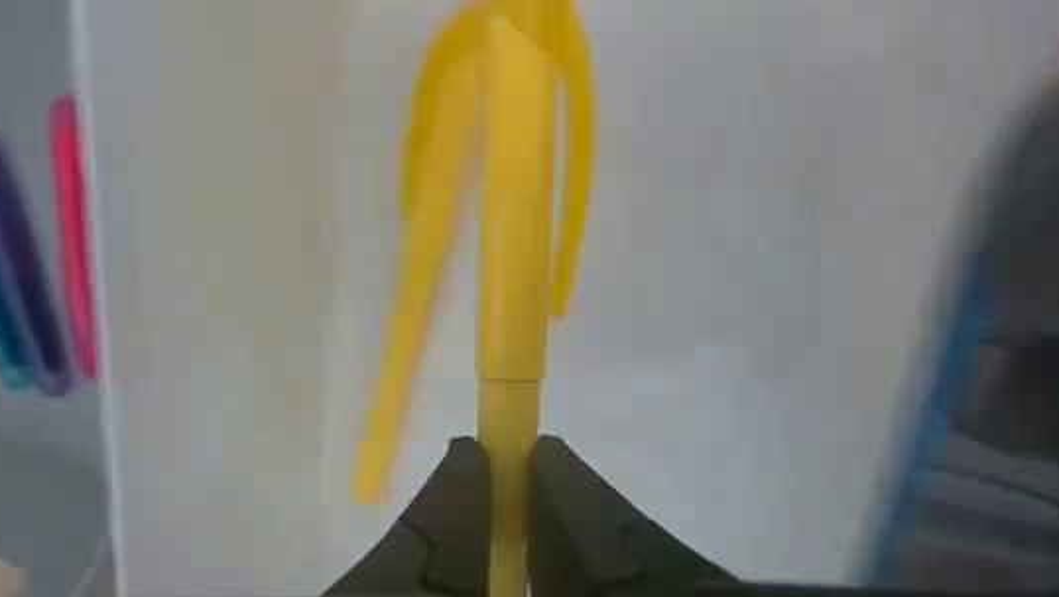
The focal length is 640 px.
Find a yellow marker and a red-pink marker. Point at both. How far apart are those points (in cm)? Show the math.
Yellow marker: at (514, 38), depth ≈ 9.1 cm
Red-pink marker: at (63, 125), depth ≈ 19.9 cm
Offset in the image plane ≈ 13.2 cm
Depth offset = 19.9 - 9.1 = 10.8 cm
Straight-line distance = √(offset in the image plane² + depth offset²) = √(13.2² + 10.8²) = 17.1 cm
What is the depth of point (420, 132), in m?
0.168
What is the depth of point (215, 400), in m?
0.150
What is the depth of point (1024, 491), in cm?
15.0
